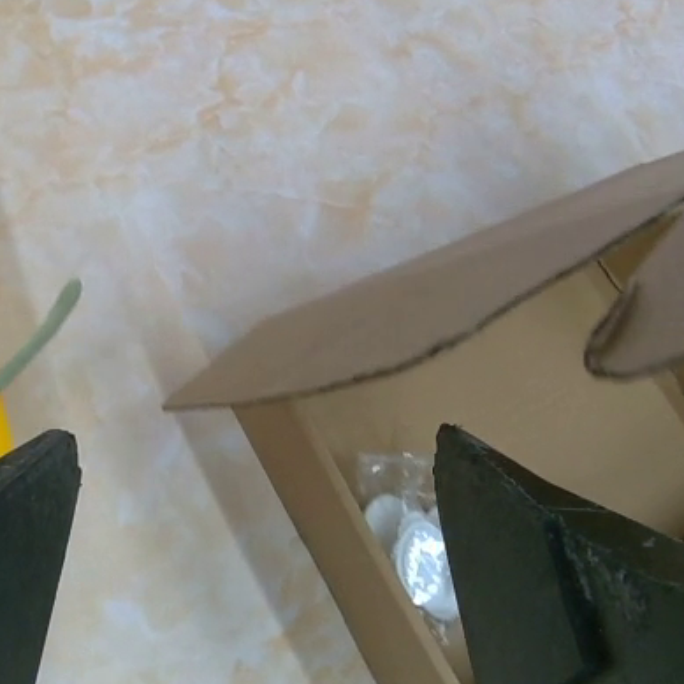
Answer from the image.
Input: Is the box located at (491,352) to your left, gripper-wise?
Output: Nope.
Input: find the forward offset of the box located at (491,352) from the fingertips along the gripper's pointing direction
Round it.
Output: About 6 in.
